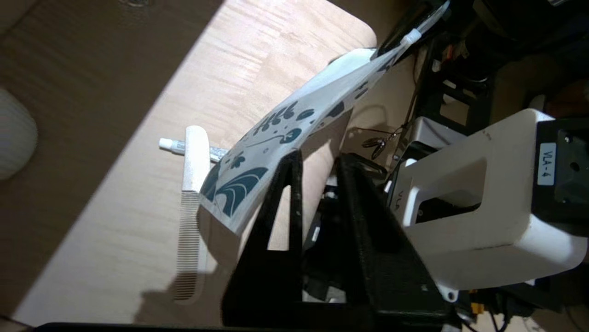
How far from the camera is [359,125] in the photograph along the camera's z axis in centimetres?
124.4

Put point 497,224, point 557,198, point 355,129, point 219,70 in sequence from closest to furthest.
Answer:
point 557,198 < point 497,224 < point 219,70 < point 355,129

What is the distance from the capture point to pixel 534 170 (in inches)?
9.73

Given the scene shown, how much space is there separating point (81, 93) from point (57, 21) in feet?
0.271

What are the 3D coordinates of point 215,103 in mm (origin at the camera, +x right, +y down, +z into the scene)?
(-87, -73, 322)

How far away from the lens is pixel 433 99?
21.05 inches

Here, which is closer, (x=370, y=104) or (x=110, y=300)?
(x=110, y=300)

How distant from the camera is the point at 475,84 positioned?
1.827ft

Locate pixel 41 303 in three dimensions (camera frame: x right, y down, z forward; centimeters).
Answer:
(-20.2, 10.4, 23.7)

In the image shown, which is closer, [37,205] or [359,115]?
[37,205]

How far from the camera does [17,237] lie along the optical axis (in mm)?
244

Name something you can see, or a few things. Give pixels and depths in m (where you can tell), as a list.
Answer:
- bag (280, 134)
- small white tube (177, 146): 0.288 m
- white sticker (547, 163): 0.243 m

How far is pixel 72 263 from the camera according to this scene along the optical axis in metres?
0.250

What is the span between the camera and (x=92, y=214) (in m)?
0.263

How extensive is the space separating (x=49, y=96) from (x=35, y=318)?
0.631 ft

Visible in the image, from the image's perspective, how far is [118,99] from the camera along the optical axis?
295 millimetres

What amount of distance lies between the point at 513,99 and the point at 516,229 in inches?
64.01

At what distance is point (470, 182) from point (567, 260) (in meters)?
0.137
